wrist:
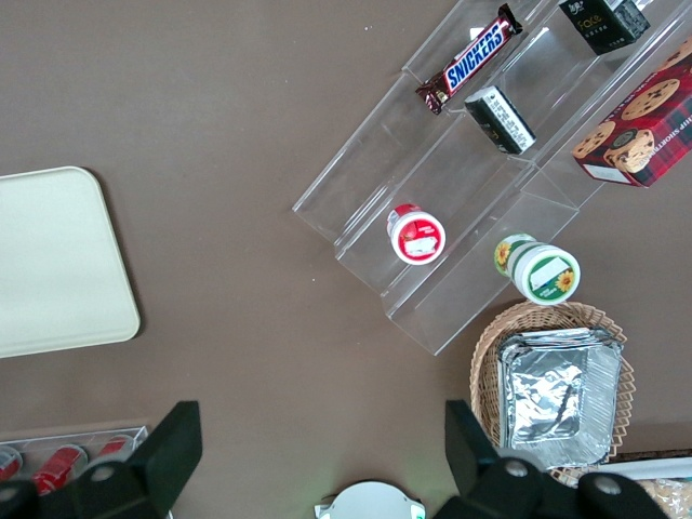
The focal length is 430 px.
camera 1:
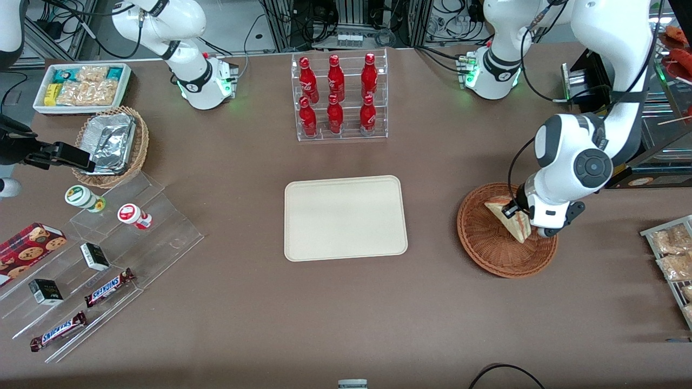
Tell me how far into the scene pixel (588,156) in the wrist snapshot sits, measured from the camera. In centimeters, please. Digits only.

46.8

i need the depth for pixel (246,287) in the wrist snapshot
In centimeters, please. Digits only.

63.0

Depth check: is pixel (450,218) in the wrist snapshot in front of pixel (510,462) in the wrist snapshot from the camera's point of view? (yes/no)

no

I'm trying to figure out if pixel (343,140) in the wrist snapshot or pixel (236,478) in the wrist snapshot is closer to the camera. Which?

pixel (343,140) in the wrist snapshot

